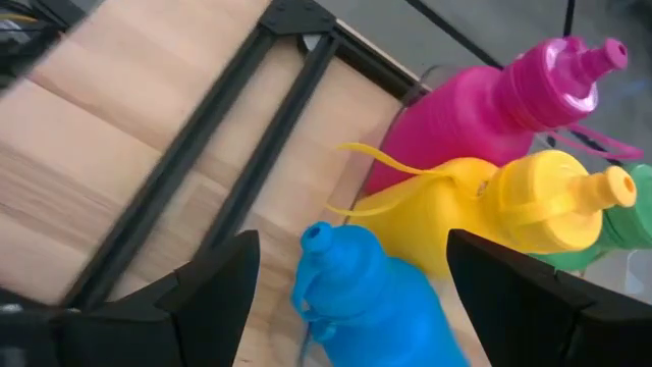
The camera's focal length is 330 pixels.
Query: find the forward offset of the blue plastic bottle at (372, 305) from the fingertips along the approach axis
In centimetres, please.
Result: 3.3 cm.
Query: Across and up/down, how far is the blue plastic bottle at (372, 305) from where the TCP is pointing in centimetres?
Result: 1.1 cm right; 5.2 cm down.
